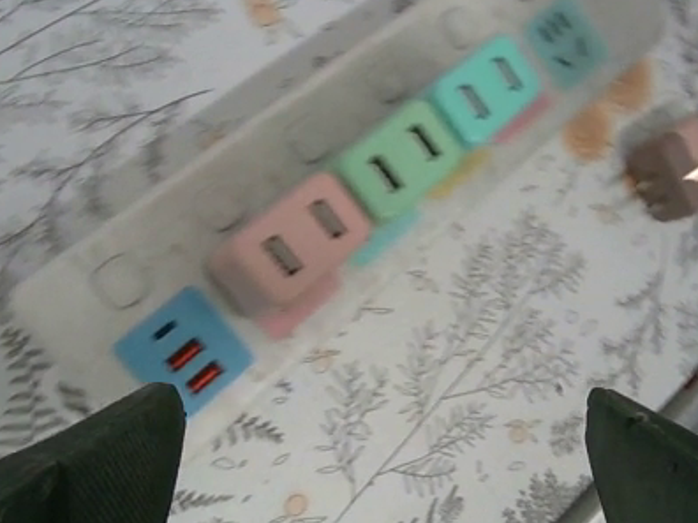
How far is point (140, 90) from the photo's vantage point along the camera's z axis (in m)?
0.267

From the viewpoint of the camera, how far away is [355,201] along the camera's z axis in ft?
0.698

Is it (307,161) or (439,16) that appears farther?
(439,16)

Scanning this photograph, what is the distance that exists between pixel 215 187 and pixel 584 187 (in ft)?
0.619

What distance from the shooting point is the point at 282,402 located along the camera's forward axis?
0.270 metres

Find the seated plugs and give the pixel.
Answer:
[383,171]

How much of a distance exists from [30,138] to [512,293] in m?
0.206

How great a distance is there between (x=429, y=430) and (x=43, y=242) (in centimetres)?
16.8

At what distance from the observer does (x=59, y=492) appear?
0.092 metres

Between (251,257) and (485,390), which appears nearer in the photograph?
(251,257)

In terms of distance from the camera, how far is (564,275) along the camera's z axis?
327 mm

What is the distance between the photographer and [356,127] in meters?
0.263

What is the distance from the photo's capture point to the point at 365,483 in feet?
0.911

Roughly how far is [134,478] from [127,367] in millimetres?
109

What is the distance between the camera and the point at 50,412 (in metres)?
0.240

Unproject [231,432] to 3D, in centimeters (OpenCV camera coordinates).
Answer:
(-4.5, 6.5, 26.1)

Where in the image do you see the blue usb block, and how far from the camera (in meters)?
[180,351], 0.229 meters

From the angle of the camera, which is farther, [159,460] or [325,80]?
[325,80]

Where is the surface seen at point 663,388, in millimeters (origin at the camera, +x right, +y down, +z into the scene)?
(160, 64, 341)
